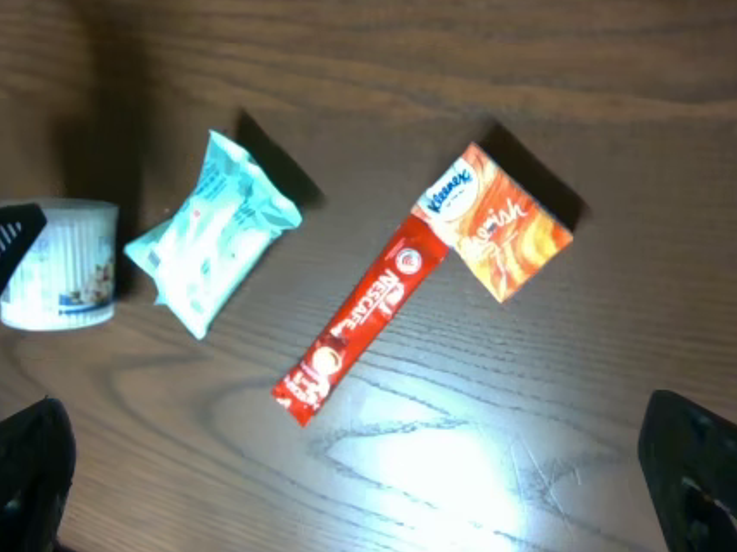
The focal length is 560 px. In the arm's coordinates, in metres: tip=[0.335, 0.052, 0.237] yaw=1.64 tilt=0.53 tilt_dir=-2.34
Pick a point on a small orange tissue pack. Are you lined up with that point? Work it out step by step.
Small orange tissue pack: at (484, 216)
Going straight down, the gripper lands at: (499, 290)
Offset right in the picture ≈ -0.007 m
Offset up in the picture ≈ 0.039 m
Picture right, in the arm's axes = (cos(yaw), sin(yaw)) = (cos(1.64), sin(1.64)) = (-0.069, 0.998)
Picture up, in the arm's axes = (-sin(yaw), cos(yaw)) = (-0.998, -0.069)
Move = offset right · picture right + offset up · picture up = -0.007 · (-0.069, 0.998) + 0.039 · (-0.998, -0.069) = (-0.038, -0.010) m
Goal = tip + move = (0.335, 0.052) + (-0.038, -0.010) = (0.297, 0.042) m
Distance to move = √((-0.038)² + (-0.010)²) = 0.039 m
Lined up (within 0.02 m)? 0.039 ≥ 0.02, so no
